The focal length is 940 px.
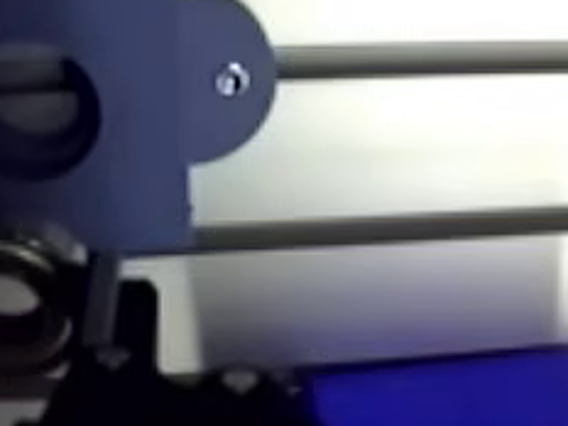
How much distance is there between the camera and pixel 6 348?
0.567ft

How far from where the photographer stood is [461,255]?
0.270m

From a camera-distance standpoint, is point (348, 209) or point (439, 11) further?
point (348, 209)

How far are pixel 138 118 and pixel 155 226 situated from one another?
28 mm

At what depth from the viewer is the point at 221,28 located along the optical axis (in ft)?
0.724

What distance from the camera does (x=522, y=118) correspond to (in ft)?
0.824

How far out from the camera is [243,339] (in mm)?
275

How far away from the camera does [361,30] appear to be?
0.767 ft

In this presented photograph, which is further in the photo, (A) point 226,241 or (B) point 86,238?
(A) point 226,241

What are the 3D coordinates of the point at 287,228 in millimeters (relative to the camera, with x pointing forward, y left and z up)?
(266, -1, -4)

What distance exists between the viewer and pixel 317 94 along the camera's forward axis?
0.241 m

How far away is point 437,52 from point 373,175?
37 mm

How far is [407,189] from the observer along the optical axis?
0.257 m

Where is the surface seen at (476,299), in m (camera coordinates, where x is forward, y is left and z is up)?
(0.278, -0.058, -0.026)

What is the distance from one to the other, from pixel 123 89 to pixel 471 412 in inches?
5.42

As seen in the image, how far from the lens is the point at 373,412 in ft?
0.878

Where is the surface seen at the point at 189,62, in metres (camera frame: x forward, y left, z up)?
(0.222, 0.022, 0.036)

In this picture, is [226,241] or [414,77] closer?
[414,77]

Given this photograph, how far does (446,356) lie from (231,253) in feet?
0.260

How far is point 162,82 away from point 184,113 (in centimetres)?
1.8

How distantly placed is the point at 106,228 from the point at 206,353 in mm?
67
